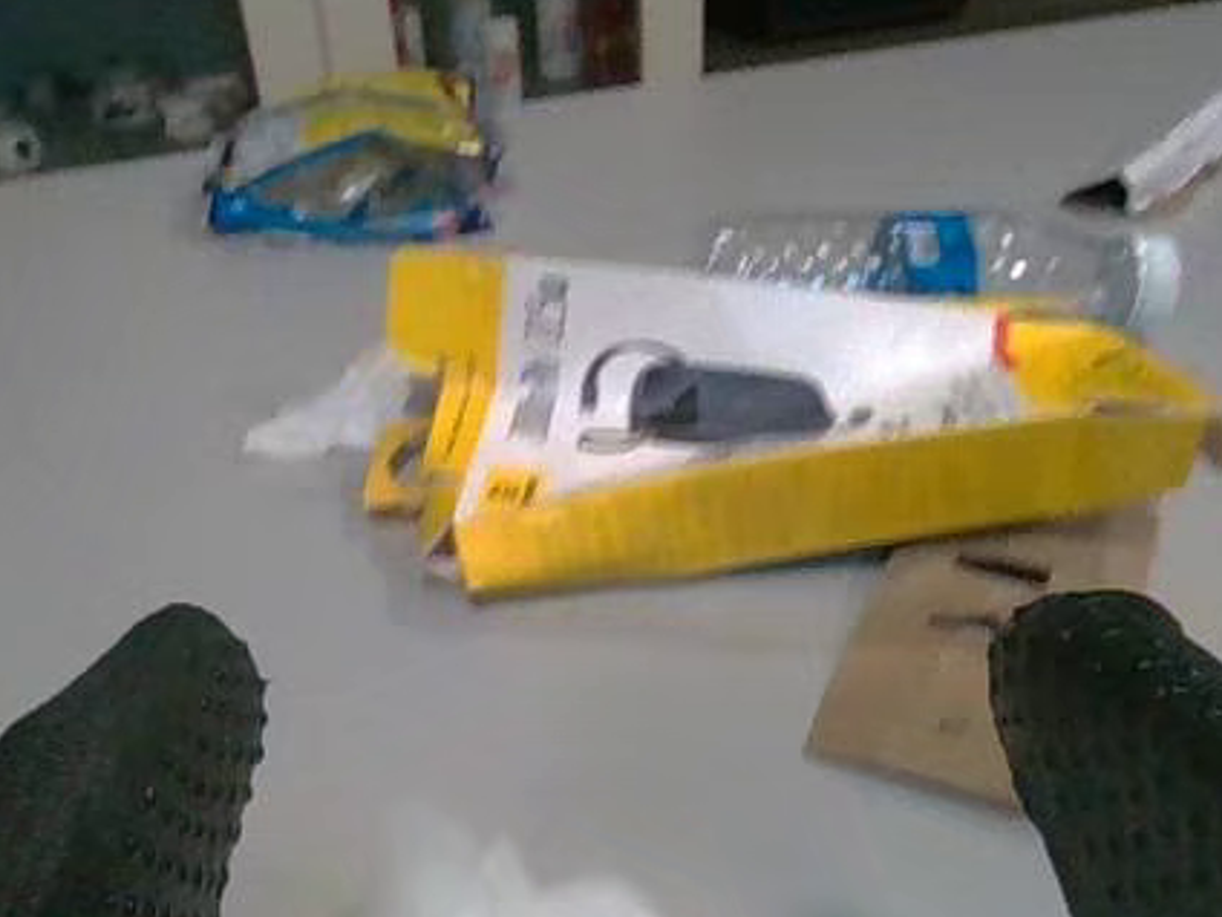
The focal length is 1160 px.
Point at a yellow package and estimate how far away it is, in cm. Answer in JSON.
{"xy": [635, 422], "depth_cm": 33.1}
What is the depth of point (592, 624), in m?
0.29
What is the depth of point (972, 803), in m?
0.23
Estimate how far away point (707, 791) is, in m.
0.24
